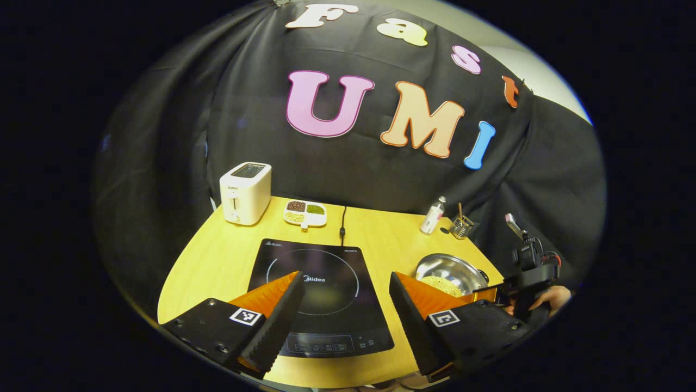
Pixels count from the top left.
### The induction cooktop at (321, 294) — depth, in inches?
11.7 in.

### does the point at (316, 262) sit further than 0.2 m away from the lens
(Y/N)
Y.

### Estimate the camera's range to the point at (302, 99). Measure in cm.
50.9 cm.

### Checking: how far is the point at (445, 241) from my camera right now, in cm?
65.1 cm.

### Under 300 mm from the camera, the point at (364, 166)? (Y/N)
N.

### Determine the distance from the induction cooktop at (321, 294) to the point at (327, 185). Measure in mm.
492 mm.

